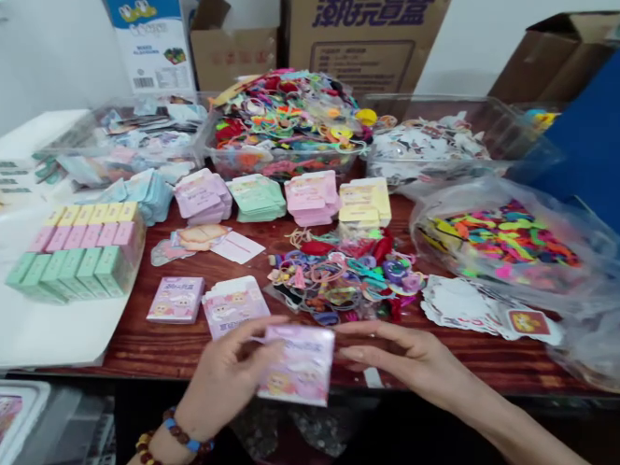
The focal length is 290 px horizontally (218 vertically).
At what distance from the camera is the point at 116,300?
0.39m

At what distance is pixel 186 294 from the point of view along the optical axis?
40.4cm

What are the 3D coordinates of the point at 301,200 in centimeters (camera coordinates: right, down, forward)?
(-1.9, -7.6, 53.2)

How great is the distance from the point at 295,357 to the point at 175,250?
1.103 ft

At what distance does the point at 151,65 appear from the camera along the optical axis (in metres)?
0.88

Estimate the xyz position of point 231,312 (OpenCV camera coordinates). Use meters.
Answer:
(-0.114, 0.153, 0.402)

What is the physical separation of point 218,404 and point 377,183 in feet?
1.76

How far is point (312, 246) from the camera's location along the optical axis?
1.547 feet

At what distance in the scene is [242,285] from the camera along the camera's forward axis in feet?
1.44

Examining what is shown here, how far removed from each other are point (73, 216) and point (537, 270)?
0.72 meters

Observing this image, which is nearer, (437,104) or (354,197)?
(354,197)

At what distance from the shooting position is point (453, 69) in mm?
1497

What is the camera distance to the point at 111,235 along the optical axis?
403 millimetres

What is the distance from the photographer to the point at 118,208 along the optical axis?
17.93 inches

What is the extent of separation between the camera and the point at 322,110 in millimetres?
612

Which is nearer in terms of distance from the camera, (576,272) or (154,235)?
(576,272)

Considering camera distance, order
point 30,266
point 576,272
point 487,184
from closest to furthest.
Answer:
1. point 30,266
2. point 576,272
3. point 487,184

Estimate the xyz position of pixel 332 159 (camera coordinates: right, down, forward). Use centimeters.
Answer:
(4.1, -19.8, 63.5)

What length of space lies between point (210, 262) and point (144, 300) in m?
0.13

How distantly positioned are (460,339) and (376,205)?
0.30m

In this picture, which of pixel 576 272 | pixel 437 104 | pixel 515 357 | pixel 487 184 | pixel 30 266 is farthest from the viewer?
pixel 437 104

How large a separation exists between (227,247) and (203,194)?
0.15 metres
